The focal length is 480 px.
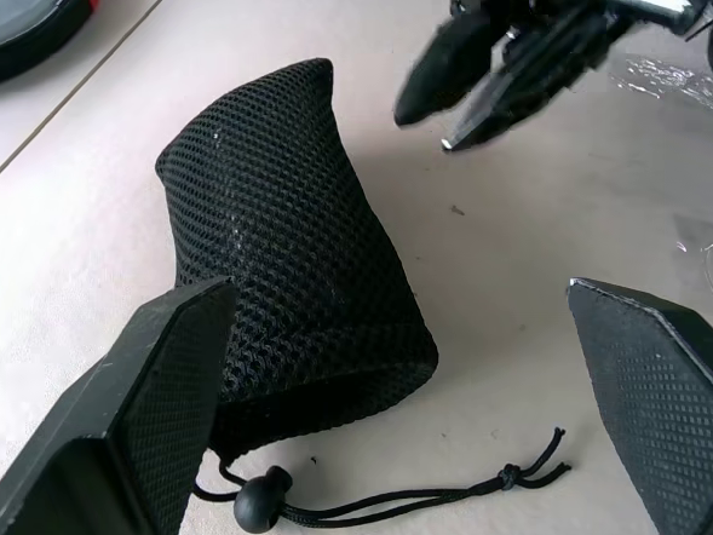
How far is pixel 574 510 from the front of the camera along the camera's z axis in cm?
14.8

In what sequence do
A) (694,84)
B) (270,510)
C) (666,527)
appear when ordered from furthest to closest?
(694,84), (270,510), (666,527)

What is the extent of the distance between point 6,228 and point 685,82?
369 mm

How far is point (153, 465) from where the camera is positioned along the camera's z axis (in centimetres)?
6.4

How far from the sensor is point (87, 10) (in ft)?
0.853

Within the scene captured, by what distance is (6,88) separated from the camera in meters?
0.223

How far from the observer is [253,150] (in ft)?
0.562

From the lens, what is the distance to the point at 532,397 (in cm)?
16.7

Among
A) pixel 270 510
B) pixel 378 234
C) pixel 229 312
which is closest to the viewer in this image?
pixel 229 312

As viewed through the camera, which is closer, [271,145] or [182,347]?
[182,347]

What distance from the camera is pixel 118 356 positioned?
0.066 metres

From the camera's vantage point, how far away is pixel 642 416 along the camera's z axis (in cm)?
7.4

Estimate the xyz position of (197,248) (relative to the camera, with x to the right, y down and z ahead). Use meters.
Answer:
(-0.052, -0.006, 0.156)

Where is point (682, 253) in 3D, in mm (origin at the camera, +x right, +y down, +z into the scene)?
(148, -6, 215)

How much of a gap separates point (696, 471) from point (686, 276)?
17.8cm

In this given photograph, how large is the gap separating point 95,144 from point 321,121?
0.103 metres

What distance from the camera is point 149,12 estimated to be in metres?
0.266

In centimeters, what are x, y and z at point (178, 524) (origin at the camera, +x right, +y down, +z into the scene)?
(-2.7, 3.9, 7.2)

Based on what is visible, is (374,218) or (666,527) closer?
(666,527)

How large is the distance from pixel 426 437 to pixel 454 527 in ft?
0.088

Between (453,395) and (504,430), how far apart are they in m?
0.020

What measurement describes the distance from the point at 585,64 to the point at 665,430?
0.152 m

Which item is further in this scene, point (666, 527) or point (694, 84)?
point (694, 84)
